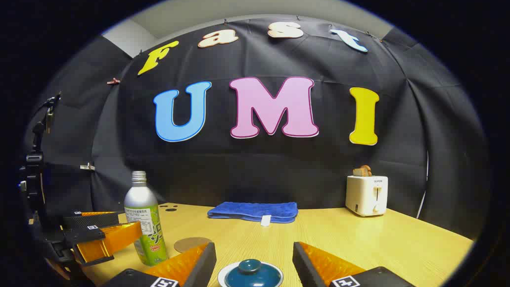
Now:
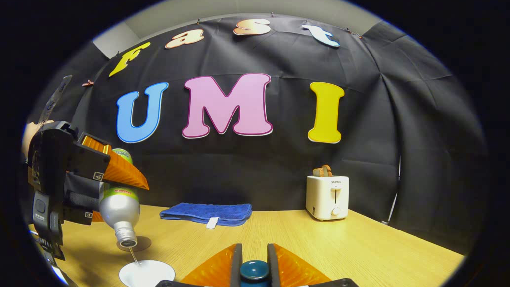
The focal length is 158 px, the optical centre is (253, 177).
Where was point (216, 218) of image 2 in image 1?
[269, 216]
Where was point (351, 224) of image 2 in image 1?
[389, 220]
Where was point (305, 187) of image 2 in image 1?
[346, 186]
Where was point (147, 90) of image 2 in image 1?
[188, 89]
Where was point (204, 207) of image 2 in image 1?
[251, 206]
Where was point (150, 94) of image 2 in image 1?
[192, 93]
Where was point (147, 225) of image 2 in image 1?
[197, 225]
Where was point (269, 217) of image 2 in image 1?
[315, 215]
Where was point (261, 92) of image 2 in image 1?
[307, 95]
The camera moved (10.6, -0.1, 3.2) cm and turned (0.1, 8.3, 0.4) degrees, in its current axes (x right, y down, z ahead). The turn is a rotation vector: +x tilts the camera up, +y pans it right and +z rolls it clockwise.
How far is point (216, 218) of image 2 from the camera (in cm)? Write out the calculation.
Match in image 1: (269, 216)
Lens distortion: too large to triangulate
Estimated depth: about 54.2 cm
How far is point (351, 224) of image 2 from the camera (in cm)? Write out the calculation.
Match in image 1: (389, 220)
Lens distortion: too large to triangulate
Estimated depth: about 42.8 cm
